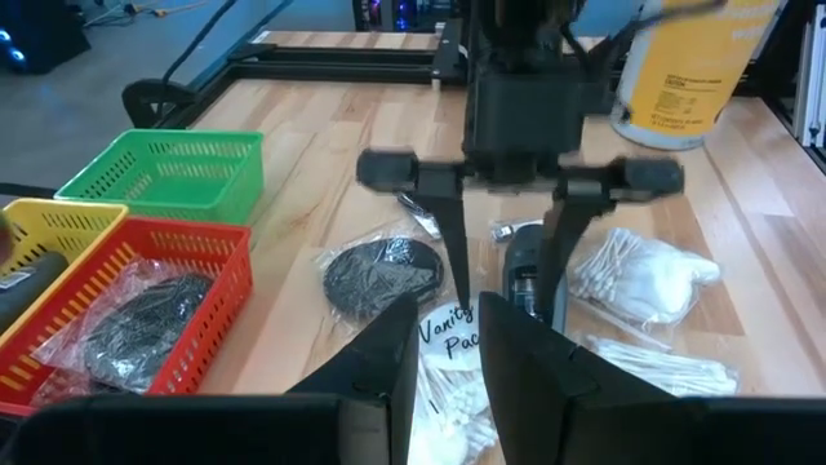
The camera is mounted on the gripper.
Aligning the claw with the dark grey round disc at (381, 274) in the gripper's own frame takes 3.9cm left and 8.9cm down.
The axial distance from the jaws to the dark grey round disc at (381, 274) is 21.2cm.
